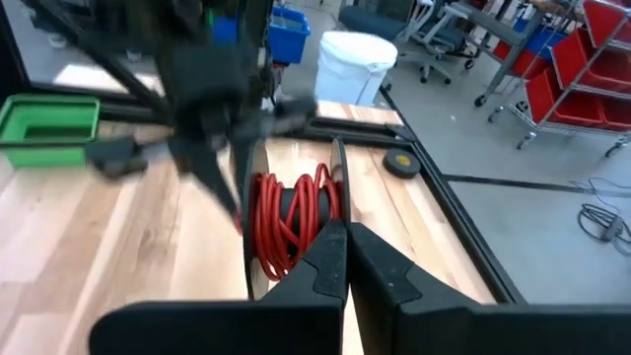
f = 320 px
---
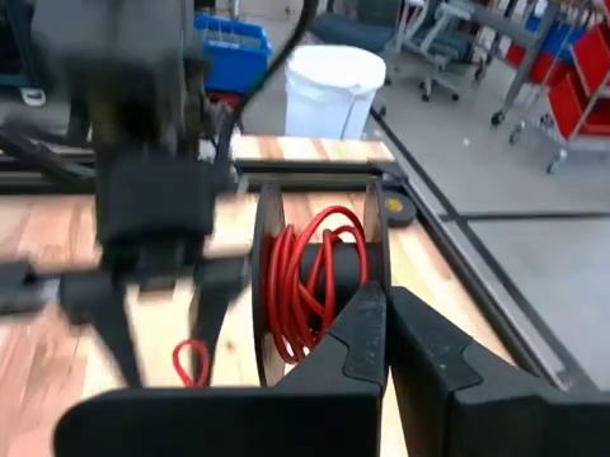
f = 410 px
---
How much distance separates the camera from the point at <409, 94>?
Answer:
345.6 cm
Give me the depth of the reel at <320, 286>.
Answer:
12.1 cm
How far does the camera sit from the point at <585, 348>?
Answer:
152.7 cm
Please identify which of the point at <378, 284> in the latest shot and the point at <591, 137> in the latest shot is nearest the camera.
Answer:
the point at <378, 284> in the latest shot
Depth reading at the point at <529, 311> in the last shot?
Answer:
164.1 cm
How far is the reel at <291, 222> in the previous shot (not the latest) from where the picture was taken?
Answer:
11.9 cm
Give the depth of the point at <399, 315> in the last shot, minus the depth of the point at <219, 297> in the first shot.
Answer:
-28.9 cm
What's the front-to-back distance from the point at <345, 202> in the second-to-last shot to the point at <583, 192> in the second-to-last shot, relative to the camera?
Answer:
232.0 cm
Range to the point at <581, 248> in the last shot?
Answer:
206.6 cm
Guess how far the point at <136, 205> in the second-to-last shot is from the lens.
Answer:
43.8 cm
